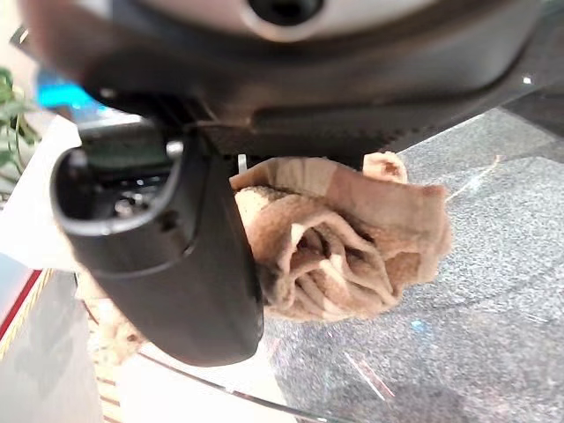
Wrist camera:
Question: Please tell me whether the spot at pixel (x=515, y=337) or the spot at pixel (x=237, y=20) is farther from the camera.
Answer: the spot at pixel (x=515, y=337)

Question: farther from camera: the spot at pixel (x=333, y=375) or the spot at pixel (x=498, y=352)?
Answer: the spot at pixel (x=333, y=375)

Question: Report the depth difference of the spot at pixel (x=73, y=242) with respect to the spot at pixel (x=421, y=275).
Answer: -37 mm

